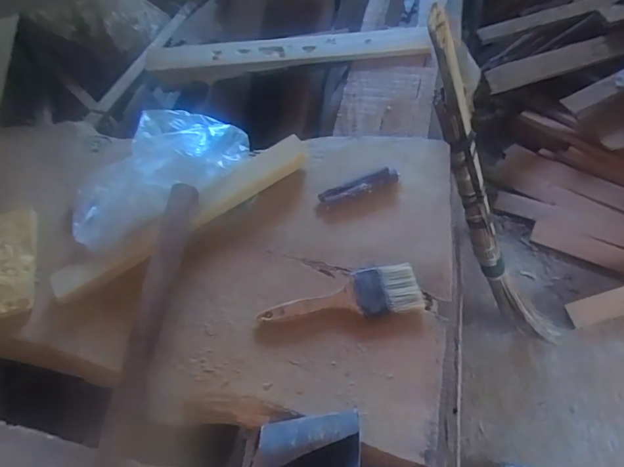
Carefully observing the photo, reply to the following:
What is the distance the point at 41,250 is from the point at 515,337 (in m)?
1.241

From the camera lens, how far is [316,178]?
615 mm

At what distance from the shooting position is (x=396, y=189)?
0.602 m

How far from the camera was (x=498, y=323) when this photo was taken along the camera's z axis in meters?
1.361

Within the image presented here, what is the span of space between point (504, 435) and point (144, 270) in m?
1.088

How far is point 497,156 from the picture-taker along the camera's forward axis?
1650 millimetres

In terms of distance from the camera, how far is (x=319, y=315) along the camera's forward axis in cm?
52.5

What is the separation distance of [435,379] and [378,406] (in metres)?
0.068

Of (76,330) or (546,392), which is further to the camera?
(546,392)

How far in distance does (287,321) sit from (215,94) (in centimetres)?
47.5

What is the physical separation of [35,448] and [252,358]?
0.789 feet

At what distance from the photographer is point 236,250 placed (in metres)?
0.565

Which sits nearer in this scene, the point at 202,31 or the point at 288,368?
the point at 288,368

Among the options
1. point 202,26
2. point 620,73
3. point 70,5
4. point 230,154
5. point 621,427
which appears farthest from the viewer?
point 620,73

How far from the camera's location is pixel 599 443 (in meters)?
1.198

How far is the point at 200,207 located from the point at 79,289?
171mm

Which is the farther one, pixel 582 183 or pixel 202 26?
pixel 582 183

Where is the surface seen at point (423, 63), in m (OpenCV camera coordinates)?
(0.183, -0.279, 0.750)

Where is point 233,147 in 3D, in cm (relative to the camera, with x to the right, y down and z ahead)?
(-10.6, -11.7, 62.0)

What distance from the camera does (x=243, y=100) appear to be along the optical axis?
839mm

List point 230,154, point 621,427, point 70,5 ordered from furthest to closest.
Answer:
point 621,427 → point 70,5 → point 230,154

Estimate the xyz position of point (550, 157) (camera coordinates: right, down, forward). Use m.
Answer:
(0.847, -0.272, 1.631)

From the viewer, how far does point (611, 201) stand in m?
1.523
